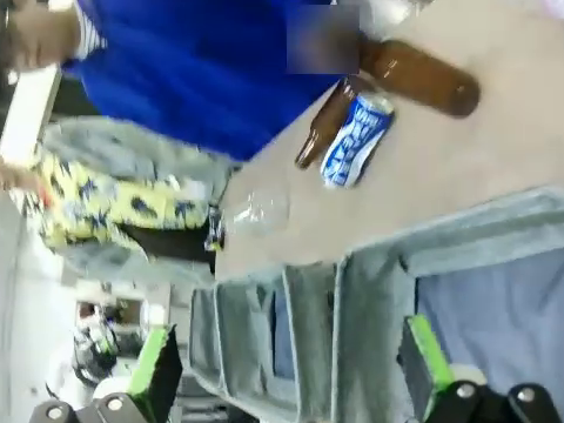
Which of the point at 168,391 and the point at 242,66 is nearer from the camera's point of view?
the point at 168,391

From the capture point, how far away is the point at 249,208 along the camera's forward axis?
1002 millimetres

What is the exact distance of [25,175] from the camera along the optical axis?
119.5 cm

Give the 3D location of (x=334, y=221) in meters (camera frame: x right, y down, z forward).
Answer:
(0.081, 0.016, 0.652)

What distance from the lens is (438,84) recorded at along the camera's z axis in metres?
0.389

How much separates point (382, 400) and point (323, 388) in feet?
0.304

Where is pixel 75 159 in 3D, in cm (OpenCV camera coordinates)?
(-63.5, -16.0, 119.5)

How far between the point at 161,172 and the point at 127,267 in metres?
0.436

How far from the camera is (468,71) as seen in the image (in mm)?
424

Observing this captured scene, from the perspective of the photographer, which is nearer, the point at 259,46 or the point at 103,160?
the point at 259,46

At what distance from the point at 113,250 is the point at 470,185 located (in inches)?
50.46

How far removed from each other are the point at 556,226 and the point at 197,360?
95.7 centimetres

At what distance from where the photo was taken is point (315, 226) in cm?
70.2

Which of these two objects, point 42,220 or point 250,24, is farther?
point 42,220

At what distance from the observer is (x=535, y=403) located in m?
0.084

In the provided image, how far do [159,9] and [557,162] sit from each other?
0.685 meters

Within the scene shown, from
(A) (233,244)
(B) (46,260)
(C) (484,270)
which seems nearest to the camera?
(C) (484,270)

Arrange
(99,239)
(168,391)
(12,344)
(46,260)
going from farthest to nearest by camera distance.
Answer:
(46,260) > (12,344) > (99,239) > (168,391)

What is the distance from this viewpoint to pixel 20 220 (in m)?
5.119

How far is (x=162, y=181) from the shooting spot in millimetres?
1219

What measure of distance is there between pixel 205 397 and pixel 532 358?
2.285 m

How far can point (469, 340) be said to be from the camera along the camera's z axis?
0.370 meters

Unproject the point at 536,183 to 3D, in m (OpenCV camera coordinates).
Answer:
(0.228, -0.024, 0.333)
